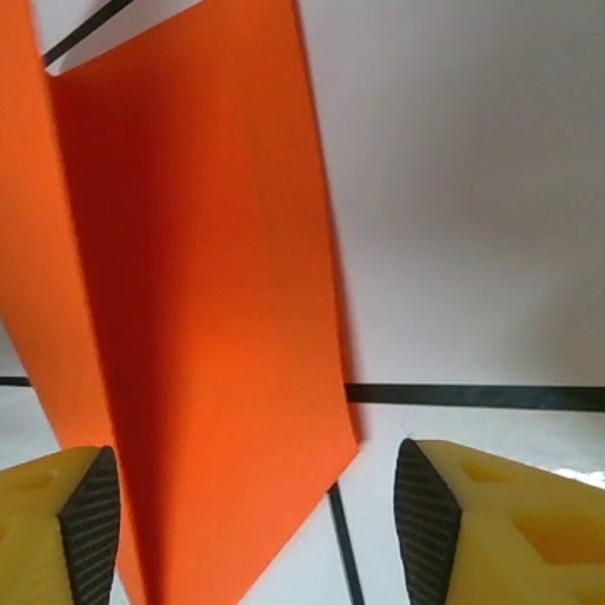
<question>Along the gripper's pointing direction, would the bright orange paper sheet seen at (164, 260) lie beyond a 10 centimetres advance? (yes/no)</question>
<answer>No</answer>
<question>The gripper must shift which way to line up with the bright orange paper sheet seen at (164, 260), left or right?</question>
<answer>Left</answer>
